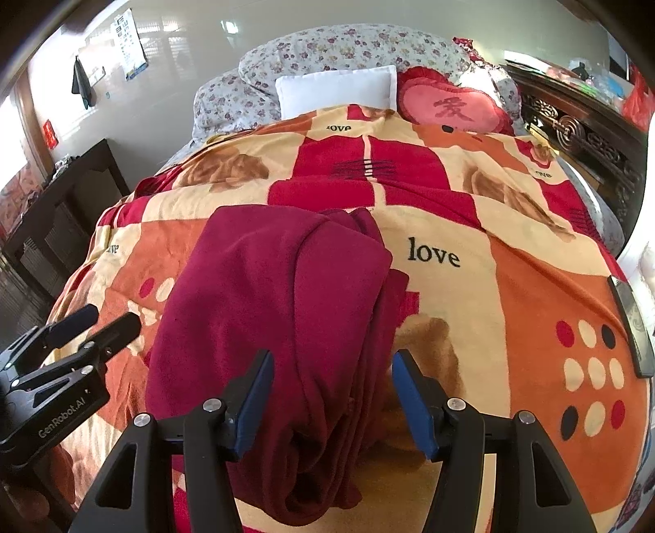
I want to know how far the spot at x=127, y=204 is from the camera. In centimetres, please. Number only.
38
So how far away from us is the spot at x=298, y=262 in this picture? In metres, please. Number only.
0.17
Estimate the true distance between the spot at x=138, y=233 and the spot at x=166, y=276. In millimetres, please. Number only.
146
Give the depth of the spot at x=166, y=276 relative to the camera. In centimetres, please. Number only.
29
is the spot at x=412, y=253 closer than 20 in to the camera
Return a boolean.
true
